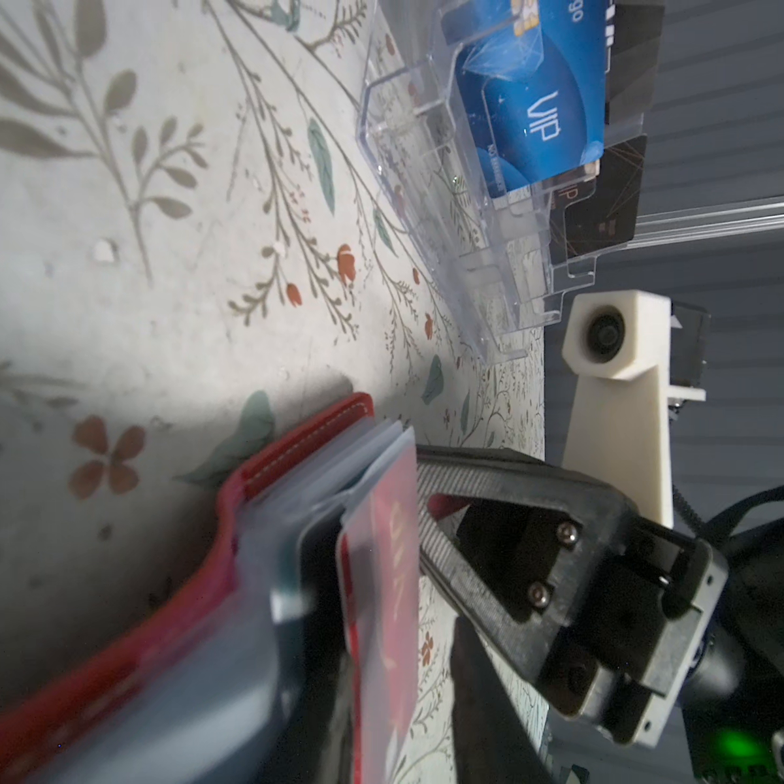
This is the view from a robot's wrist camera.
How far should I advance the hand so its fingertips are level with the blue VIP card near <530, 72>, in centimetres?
13.9 centimetres.
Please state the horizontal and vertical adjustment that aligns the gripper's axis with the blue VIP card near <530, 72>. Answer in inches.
1.9 inches right; 4.5 inches up.
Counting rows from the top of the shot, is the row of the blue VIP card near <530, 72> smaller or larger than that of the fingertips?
Smaller.
